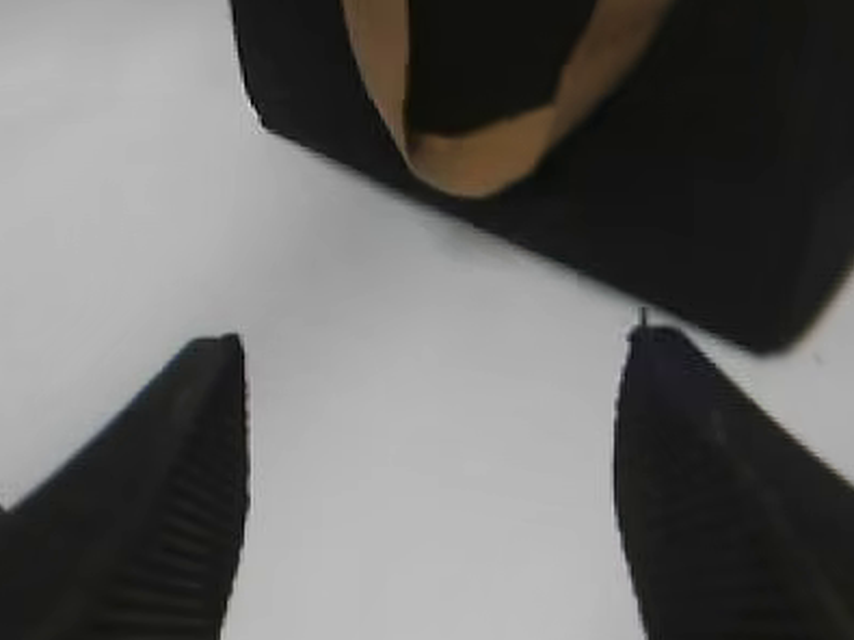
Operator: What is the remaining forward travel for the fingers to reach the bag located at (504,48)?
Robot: 219 millimeters
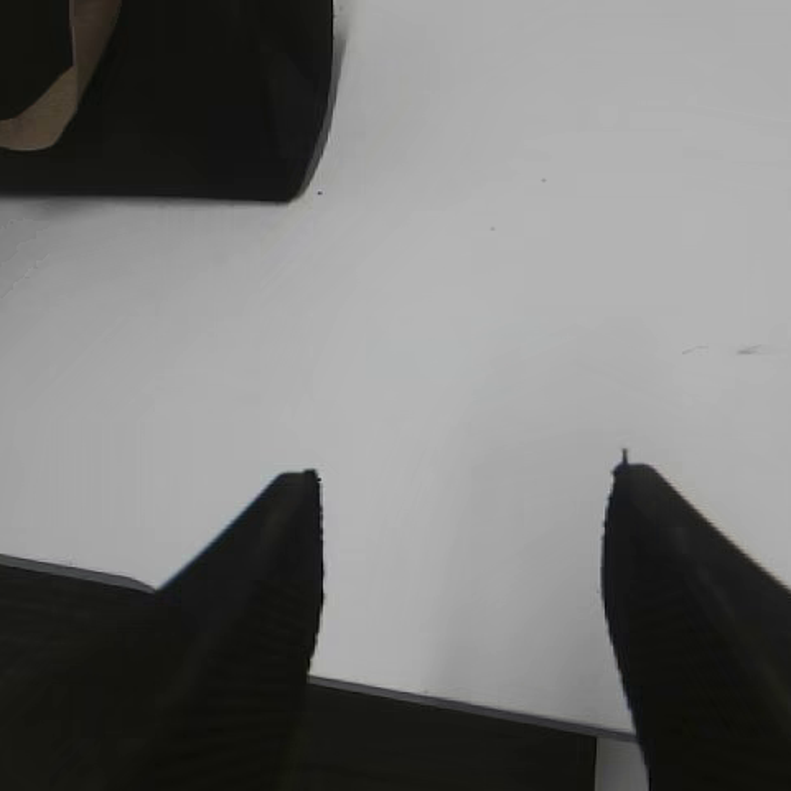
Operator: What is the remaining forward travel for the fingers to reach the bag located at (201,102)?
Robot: 307 millimeters
